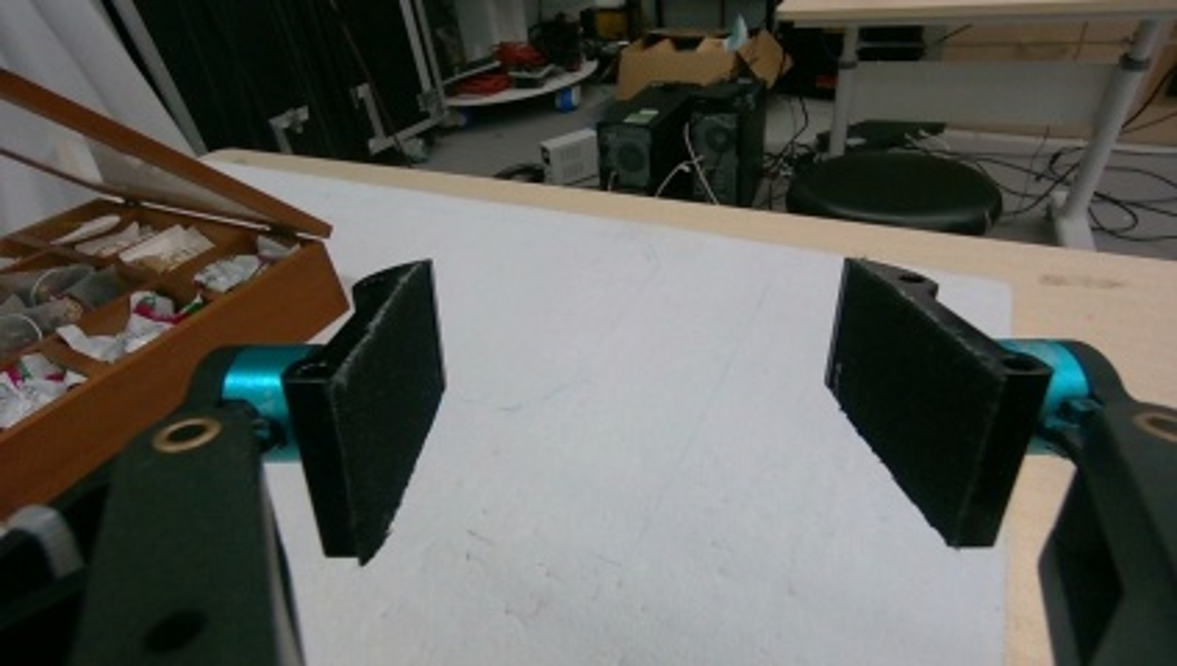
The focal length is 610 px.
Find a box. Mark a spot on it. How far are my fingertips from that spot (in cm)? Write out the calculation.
Where the fingertips would meet: at (636, 367), depth: about 11.2 cm
Box: at (681, 56), depth: about 259.7 cm
Forward = object depth - fingertip depth = 259.7 - 11.2 = 248.5 cm
Right of the fingertips: about 39.3 cm
Down from the fingertips: about -119.4 cm
Straight-line distance = sqrt(forward^2 + right^2 + down^2) = sqrt(248.5^2 + 39.3^2 + (-119.4)^2) = 278.5 cm
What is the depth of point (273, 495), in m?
0.272
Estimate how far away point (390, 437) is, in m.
0.087
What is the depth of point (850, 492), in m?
0.239
